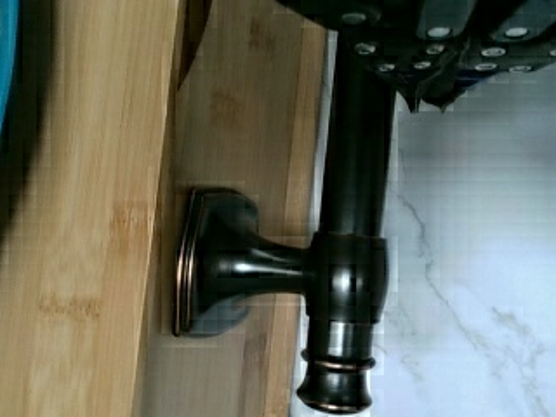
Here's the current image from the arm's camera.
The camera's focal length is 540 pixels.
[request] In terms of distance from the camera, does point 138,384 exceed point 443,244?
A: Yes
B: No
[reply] B
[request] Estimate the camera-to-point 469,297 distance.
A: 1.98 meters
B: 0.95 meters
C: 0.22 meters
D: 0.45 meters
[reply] C
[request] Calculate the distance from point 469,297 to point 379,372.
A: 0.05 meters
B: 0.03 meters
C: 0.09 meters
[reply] A
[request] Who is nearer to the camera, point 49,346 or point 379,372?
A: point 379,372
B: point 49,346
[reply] B
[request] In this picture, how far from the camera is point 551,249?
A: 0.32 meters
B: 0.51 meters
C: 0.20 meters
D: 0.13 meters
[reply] C
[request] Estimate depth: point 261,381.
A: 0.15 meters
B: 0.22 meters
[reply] B
